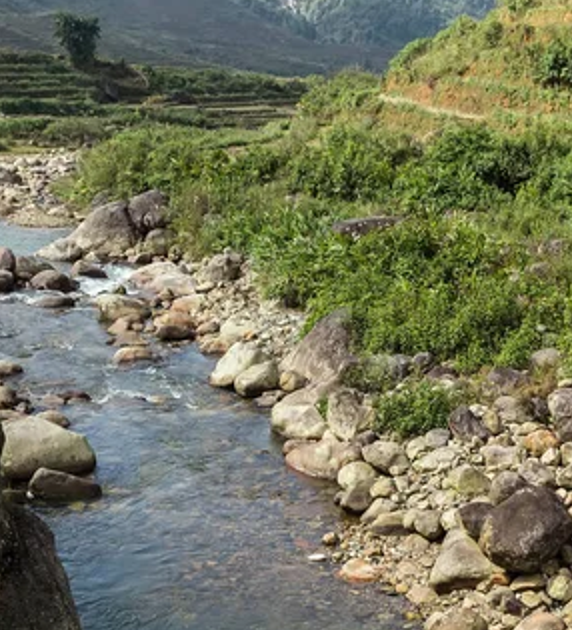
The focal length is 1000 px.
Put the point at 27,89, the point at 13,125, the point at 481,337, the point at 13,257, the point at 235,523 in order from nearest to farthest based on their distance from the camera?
the point at 235,523
the point at 481,337
the point at 13,257
the point at 13,125
the point at 27,89

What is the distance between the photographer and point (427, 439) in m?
16.2

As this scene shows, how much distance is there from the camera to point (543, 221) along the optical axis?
82.9 ft

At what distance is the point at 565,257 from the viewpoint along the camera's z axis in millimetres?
21501

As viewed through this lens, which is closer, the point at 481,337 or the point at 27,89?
the point at 481,337

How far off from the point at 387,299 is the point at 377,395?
309 cm

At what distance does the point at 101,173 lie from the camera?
42.2m

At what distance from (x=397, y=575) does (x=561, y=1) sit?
106 feet

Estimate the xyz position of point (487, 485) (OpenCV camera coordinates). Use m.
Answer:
(2.97, 2.51, 14.51)

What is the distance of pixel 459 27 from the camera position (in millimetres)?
45354

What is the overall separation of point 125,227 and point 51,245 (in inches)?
116

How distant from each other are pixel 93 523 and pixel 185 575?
212 centimetres

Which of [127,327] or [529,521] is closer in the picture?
[529,521]

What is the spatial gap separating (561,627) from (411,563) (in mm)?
2629

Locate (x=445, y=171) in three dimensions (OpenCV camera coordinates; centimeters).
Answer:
(485, -438, 3020)

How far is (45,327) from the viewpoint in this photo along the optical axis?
2527 cm

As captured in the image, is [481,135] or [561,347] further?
[481,135]

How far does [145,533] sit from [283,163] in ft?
79.7

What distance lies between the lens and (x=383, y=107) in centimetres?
4369

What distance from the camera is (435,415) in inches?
657

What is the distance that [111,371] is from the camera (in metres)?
22.1

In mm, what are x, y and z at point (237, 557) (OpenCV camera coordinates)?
(-692, 3446, 14195)

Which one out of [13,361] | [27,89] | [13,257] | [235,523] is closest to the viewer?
[235,523]
